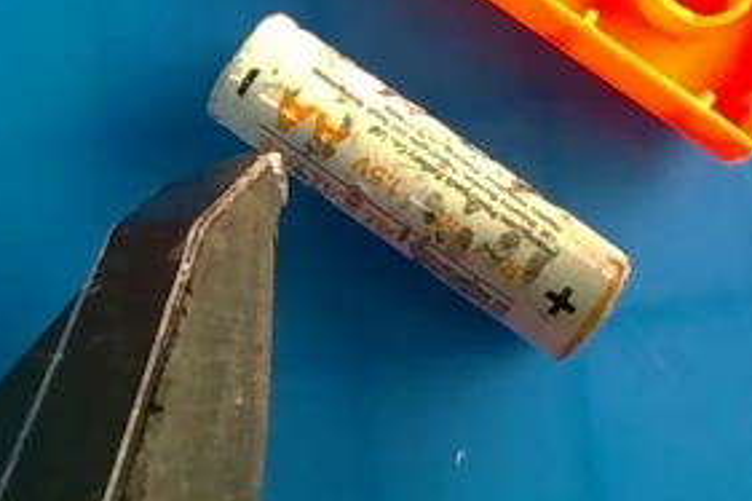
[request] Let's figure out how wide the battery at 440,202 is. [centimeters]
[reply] 1.4
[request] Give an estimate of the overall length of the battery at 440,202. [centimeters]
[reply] 4.8
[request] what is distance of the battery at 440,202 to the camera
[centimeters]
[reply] 11.3
